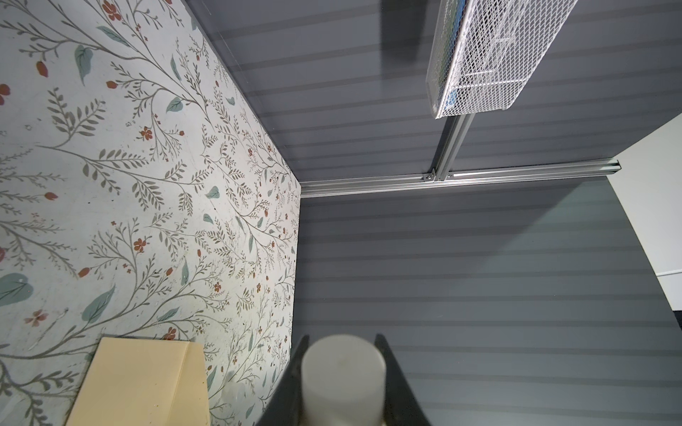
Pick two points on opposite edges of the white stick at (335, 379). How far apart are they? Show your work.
Real span: about 2.4 cm
Opposite edges: (300, 379), (385, 380)
Span in the image = sqrt((385 - 300)^2 + (380 - 379)^2) = 85 px
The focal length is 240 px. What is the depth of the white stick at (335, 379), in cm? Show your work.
Depth = focal length * real span / span in the image = 240 * 2.4 / 85 = 6.8 cm
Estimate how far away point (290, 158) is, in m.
0.706
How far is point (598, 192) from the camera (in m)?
0.687
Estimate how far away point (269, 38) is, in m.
0.402
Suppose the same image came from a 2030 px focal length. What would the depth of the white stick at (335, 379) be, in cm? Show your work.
Depth = focal length * real span / span in the image = 2030 * 2.4 / 85 = 57.3 cm
